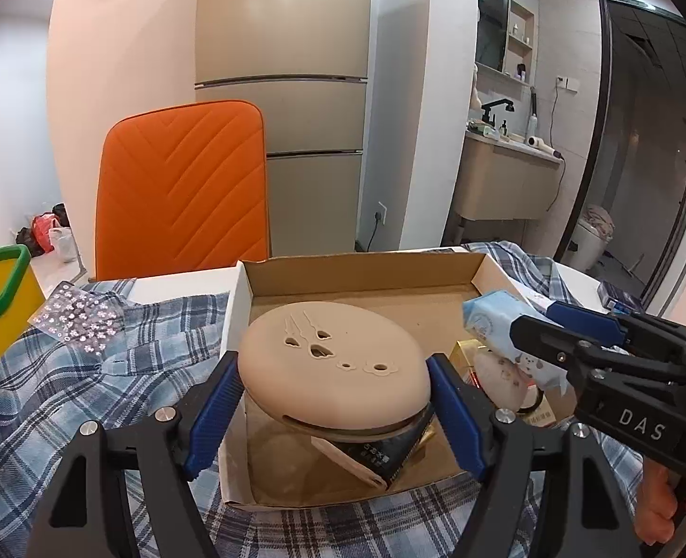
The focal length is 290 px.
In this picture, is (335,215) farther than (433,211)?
No

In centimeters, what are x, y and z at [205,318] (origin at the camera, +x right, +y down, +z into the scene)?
(-12.1, 3.5, 23.4)

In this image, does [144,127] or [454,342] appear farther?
[144,127]

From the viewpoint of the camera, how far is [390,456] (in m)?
0.12

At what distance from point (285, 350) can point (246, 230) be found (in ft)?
1.16

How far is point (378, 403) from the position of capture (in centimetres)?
8.7

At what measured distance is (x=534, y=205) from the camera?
1404mm

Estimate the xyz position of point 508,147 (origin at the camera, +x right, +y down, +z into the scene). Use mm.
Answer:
(772, -605, 1093)

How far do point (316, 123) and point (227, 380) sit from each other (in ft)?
2.84

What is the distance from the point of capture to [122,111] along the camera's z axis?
878mm

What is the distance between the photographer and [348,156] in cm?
89.0

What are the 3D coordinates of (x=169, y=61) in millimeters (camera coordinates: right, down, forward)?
(-748, -960, 834)

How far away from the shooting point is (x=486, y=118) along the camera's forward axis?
138.5cm

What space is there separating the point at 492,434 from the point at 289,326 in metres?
0.09

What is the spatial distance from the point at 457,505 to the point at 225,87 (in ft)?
3.08

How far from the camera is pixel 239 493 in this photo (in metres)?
0.10

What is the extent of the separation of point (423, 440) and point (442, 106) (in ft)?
3.77

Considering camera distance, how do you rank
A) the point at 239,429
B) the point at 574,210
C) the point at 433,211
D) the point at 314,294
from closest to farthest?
1. the point at 239,429
2. the point at 314,294
3. the point at 433,211
4. the point at 574,210

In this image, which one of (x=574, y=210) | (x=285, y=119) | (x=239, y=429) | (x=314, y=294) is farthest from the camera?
(x=574, y=210)

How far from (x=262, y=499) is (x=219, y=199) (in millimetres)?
405

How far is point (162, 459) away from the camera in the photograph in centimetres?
5.0

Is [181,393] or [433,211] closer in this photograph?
[181,393]

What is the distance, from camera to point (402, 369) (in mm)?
103
